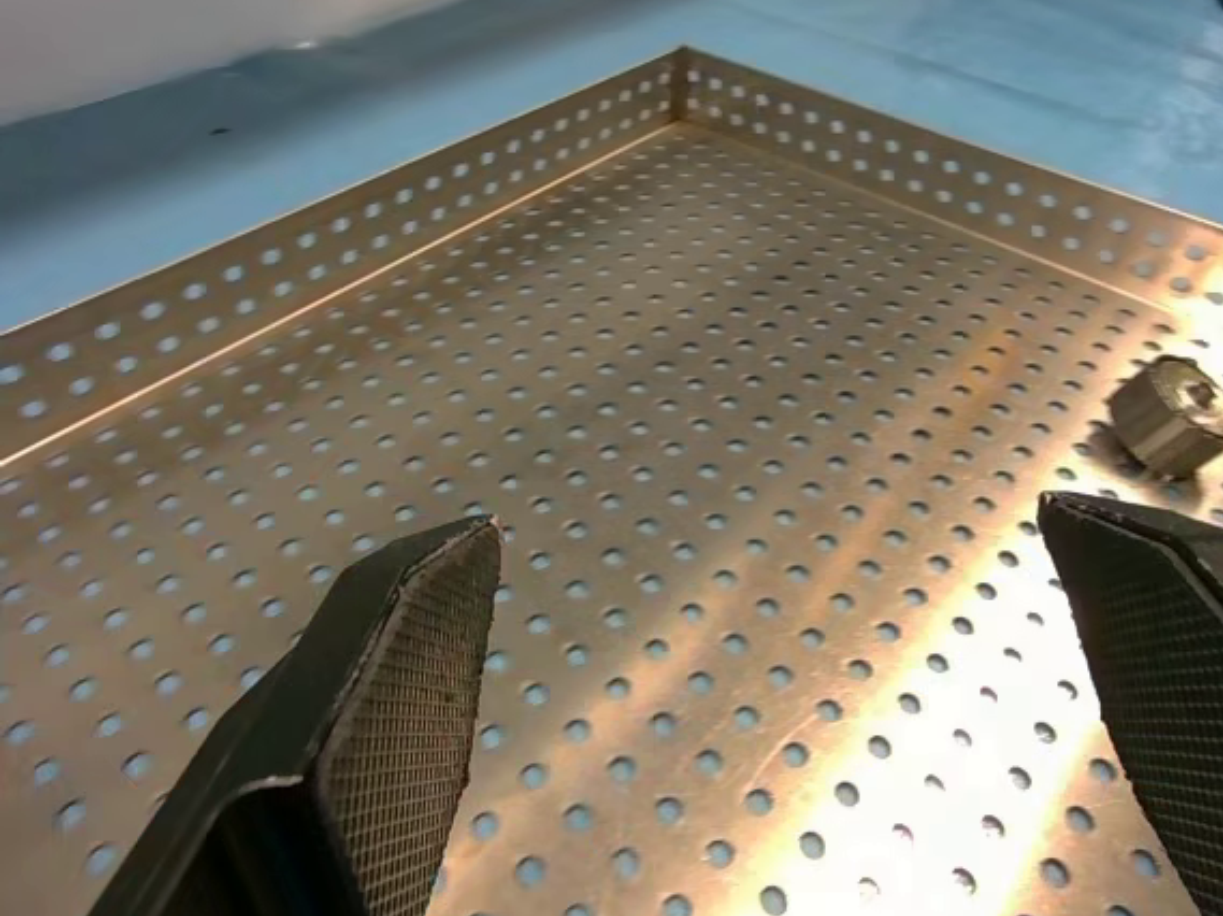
- the roller at (1174, 413) est. width: 3.9 centimeters
